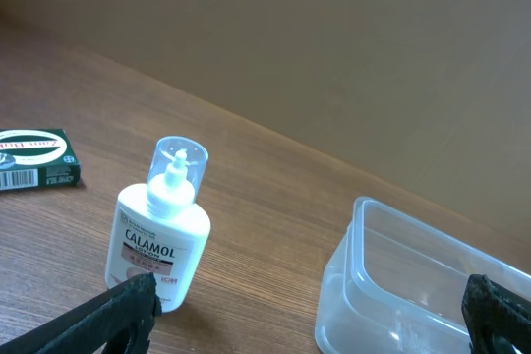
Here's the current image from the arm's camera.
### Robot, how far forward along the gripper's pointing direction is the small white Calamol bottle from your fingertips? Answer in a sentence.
The approach-axis offset between the TCP and the small white Calamol bottle is 9.0 cm.

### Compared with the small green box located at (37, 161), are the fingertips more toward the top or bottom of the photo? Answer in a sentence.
The fingertips are closer to the bottom edge than the small green box located at (37, 161).

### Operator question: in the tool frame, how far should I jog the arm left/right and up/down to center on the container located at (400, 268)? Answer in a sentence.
To center the container located at (400, 268) on the tool axis, the gripper moves 10.1 cm right and 18.4 cm down.

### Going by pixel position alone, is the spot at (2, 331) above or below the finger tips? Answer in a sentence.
The spot at (2, 331) appears below the finger tips in the 2D image.

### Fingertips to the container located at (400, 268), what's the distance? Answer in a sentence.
Measured at the fingertips, my distance to the container located at (400, 268) is 29.9 cm.

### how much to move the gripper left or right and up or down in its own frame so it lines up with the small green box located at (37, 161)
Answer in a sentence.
The in-plane displacement from the gripper axis to the small green box located at (37, 161) amounts to 24.0 cm left and 3.7 cm down.

